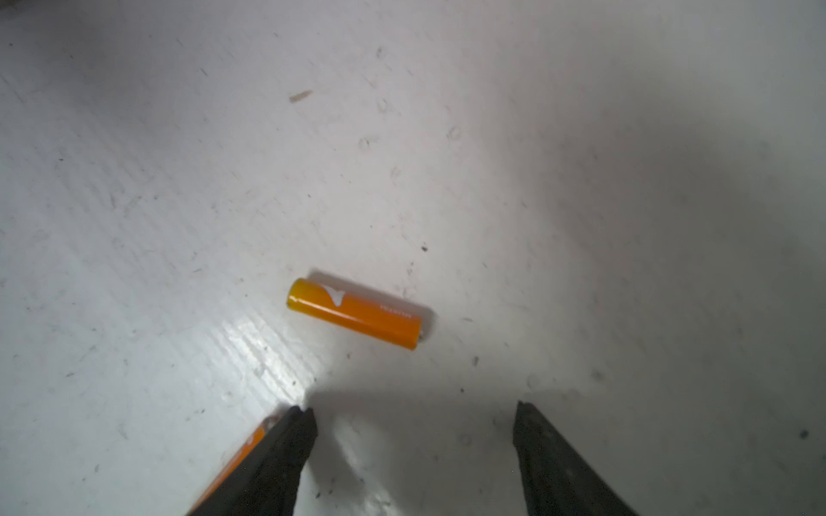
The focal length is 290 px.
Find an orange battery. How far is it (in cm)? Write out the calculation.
Location: (340, 307)
Opposite edges: (289, 290), (419, 334)
Size in pixels = √((419 − 289)² + (334 − 290)²) = 137 px
Real size ≈ 4.2 cm
Depth = focal length × real size ÷ size in pixels = 290 × 4.2 ÷ 137 = 8.9 cm
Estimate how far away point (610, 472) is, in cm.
9.6
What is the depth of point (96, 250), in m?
0.099
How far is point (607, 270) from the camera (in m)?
0.100
